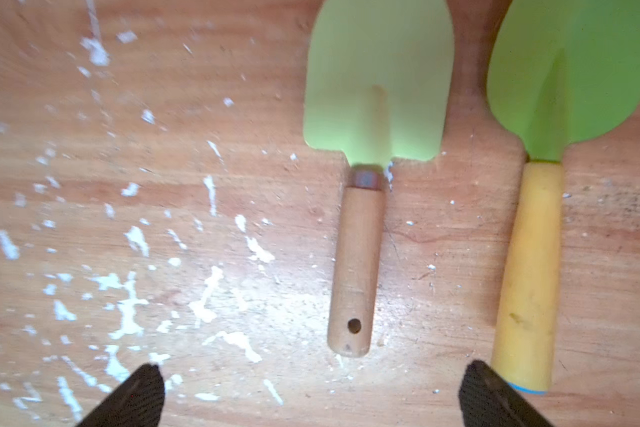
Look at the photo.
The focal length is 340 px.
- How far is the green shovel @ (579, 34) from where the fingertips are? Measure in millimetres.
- Distance is 186 millimetres.
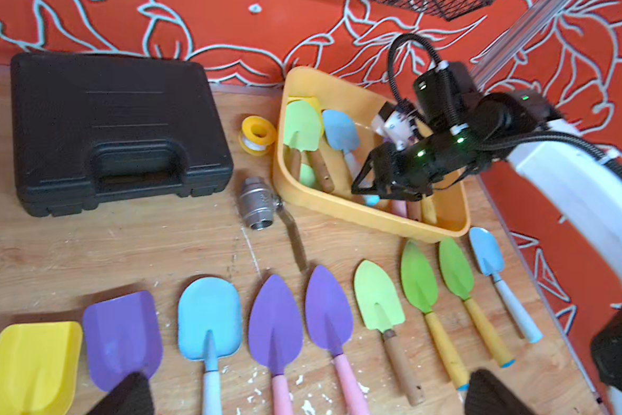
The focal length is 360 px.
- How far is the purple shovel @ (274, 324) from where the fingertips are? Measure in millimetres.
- Distance is 375 millimetres.
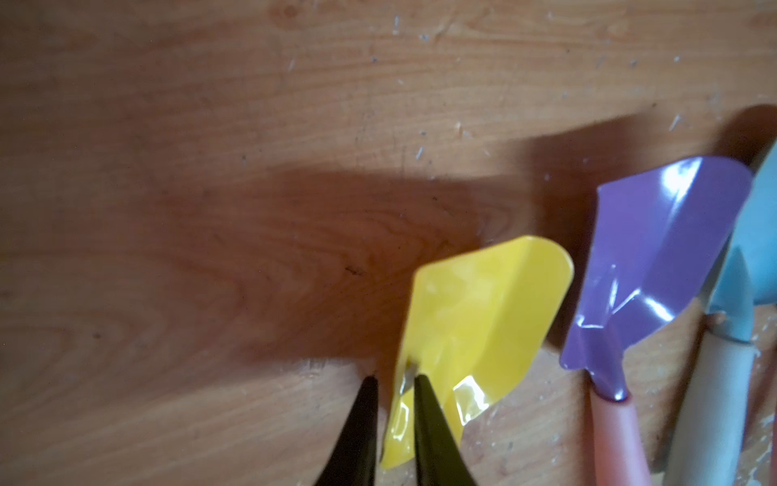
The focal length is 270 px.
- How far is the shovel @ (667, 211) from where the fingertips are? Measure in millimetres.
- Distance is 121 millimetres.
